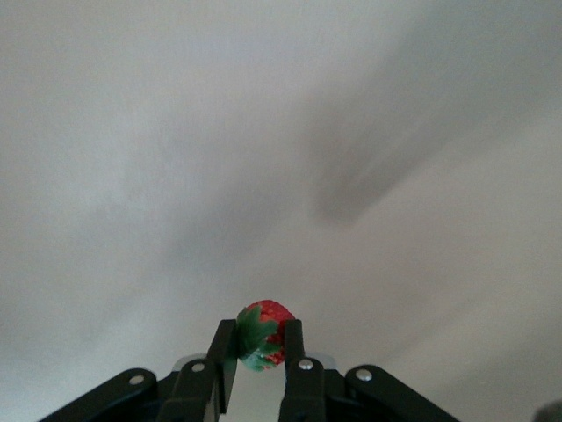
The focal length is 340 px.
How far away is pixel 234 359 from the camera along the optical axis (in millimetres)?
150

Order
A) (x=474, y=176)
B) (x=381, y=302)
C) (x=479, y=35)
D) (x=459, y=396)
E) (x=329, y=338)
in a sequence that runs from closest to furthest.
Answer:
(x=479, y=35) → (x=474, y=176) → (x=381, y=302) → (x=329, y=338) → (x=459, y=396)

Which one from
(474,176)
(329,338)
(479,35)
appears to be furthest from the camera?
(329,338)

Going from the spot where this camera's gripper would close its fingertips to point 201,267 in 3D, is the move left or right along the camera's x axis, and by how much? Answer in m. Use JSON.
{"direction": "left", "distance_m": 0.052}

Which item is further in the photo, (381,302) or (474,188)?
(381,302)

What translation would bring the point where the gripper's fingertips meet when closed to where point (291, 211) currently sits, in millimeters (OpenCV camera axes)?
(17, -60, 74)

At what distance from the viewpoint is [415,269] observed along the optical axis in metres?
0.259

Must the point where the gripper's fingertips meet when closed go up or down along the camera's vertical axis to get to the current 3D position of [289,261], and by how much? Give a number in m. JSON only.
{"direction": "up", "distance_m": 0.023}

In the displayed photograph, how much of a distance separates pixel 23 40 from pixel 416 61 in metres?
0.222

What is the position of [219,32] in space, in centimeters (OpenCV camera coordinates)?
(-3.5, -9.9, 18.6)

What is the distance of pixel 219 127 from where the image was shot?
21.1 centimetres

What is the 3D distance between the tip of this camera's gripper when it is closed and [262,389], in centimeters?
19.4

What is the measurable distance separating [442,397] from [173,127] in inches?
13.56

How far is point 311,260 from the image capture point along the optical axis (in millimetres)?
257

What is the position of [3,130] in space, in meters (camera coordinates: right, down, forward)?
(-0.178, -0.052, 0.214)

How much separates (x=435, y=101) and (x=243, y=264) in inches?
6.72

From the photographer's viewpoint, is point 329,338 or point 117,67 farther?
point 329,338

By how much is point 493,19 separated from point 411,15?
0.144ft

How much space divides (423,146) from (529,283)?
5.93 inches

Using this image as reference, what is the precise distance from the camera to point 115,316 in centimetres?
28.7

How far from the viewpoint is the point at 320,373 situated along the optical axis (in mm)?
113

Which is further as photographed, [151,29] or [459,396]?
[459,396]

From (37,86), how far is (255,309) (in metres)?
0.185

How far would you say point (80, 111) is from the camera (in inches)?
8.17

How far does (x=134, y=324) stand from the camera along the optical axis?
291 mm

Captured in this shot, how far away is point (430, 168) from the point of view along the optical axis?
0.724 feet

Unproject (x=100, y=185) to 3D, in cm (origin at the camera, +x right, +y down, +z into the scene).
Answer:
(-12.5, -1.8, 23.1)
